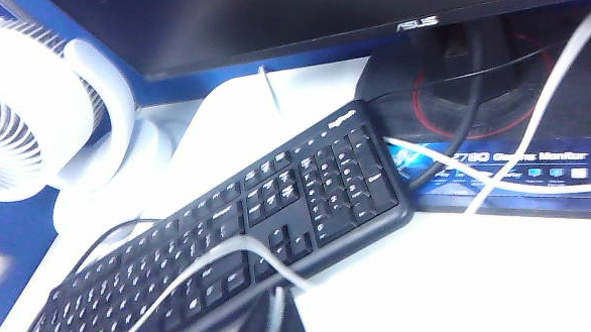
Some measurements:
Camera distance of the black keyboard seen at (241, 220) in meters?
0.438
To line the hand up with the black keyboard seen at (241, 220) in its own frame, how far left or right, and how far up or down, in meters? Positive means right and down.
-0.070, 0.231
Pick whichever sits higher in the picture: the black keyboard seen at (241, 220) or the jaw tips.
the black keyboard seen at (241, 220)
